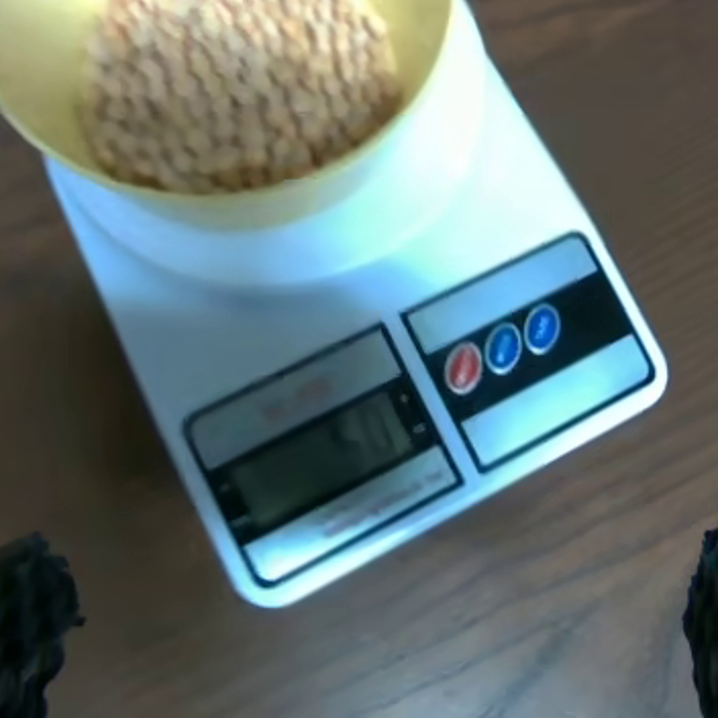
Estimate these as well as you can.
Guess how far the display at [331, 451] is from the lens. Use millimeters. 197
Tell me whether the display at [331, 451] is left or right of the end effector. left
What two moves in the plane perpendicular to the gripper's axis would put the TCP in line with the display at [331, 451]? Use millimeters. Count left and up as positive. (16, -41)
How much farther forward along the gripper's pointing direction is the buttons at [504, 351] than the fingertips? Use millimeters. 116
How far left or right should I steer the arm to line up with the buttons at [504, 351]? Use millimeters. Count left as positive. -37
